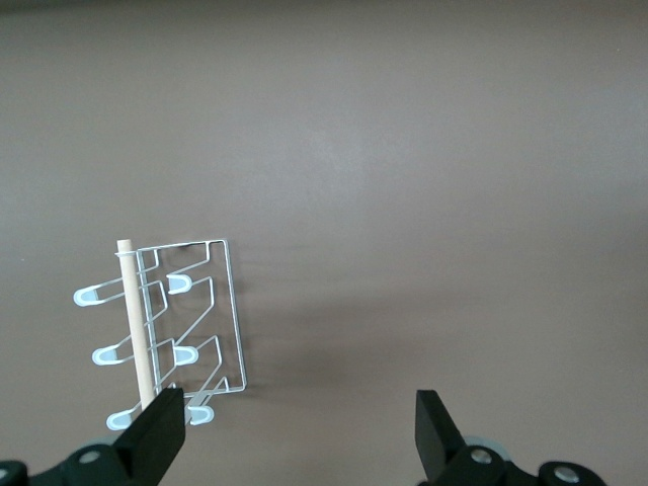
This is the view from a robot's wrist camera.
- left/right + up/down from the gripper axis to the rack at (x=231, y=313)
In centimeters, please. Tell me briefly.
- You'd move 13.2 cm to the left and 7.1 cm down.
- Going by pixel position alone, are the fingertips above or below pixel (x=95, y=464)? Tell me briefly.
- The fingertips appear above pixel (x=95, y=464) in the frame.
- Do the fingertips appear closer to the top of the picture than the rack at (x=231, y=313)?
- No.
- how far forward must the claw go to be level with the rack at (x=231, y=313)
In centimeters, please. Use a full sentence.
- In the pointing direction, the distance still to close between the jaws and the rack at (x=231, y=313) is 40.9 cm.
